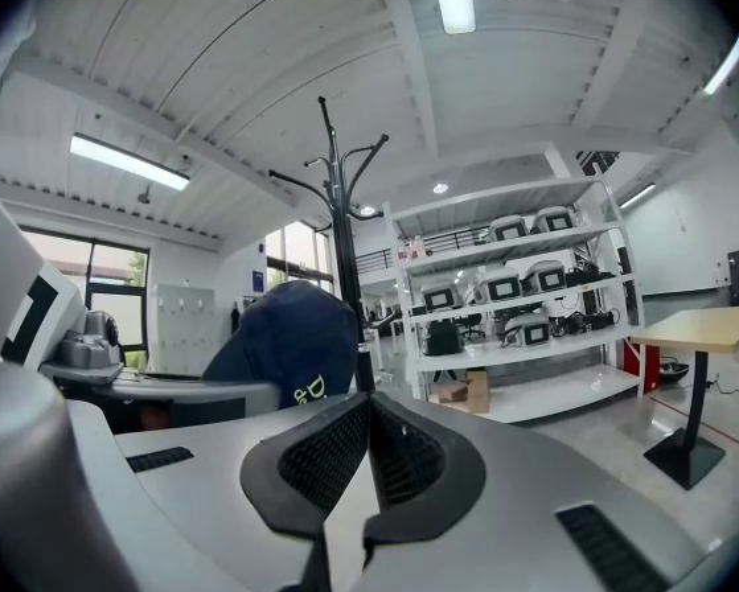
The range from the camera to the coat stand @ (341, 225) is 0.5 metres.
Between the spot at pixel (270, 165) and the spot at pixel (463, 405), the object deeper in the scene is the spot at pixel (270, 165).
The distance separating the spot at pixel (270, 165) and the coat stand @ (341, 225) is roughly 2.1 metres.
The z-distance from the camera to the spot at pixel (434, 295) is 1.6 metres.
For the spot at pixel (331, 264) versus the spot at pixel (446, 163), closer to the camera is the spot at pixel (446, 163).
The z-distance from the camera to the spot at pixel (303, 234) is 6.0 metres.
The direct distance between the spot at pixel (303, 234) and the spot at pixel (463, 405) works out to 6.1 metres.
In this image, the depth of the spot at pixel (462, 135) is roughly 1.8 metres.
